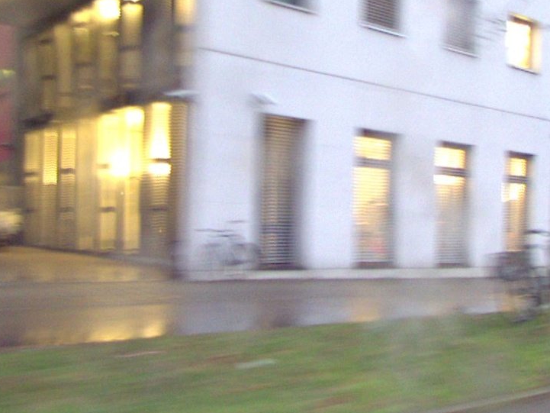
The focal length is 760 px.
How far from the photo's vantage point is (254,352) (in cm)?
675

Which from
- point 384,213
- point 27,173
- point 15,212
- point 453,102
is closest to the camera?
point 384,213

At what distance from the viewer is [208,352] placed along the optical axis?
663cm

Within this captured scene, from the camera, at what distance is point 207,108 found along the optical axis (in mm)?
13836

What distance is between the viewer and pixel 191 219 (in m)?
13.9

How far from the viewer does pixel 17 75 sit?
25.4 m

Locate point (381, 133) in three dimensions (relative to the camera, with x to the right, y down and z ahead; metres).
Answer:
(2.39, -1.57, 17.08)

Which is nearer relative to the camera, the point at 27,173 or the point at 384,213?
the point at 384,213

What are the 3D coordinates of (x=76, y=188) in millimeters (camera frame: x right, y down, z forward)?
(-5729, -483, 21939)

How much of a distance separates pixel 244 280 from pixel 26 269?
13.3 ft

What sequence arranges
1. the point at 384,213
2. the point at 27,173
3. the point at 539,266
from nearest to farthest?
1. the point at 539,266
2. the point at 384,213
3. the point at 27,173

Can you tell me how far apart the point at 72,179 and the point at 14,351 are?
16145mm

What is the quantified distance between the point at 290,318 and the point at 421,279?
26.6ft

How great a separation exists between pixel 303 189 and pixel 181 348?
929 centimetres

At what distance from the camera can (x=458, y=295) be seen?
13117mm

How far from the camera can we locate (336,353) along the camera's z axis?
702cm

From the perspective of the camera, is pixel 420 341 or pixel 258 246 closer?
pixel 420 341

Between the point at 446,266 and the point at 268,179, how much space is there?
5.30m

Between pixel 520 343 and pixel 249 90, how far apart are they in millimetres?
7886

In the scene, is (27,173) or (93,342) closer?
(93,342)

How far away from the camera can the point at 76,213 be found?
71.5 feet

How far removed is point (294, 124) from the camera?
15903mm

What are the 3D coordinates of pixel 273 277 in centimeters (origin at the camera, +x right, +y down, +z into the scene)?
(-2, 132, 1463)
